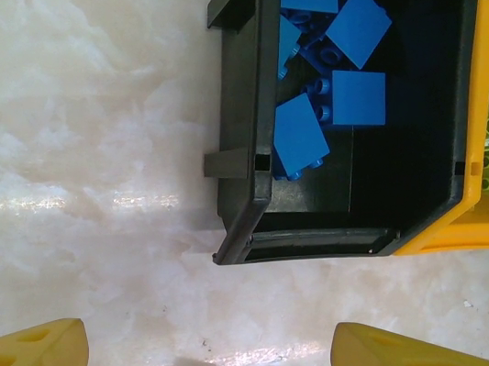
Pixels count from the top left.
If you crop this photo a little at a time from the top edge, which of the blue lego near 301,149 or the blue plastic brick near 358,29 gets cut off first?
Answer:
the blue plastic brick
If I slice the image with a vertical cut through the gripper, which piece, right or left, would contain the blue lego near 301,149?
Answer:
right
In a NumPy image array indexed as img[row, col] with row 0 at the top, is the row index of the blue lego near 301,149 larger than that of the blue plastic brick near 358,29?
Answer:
yes
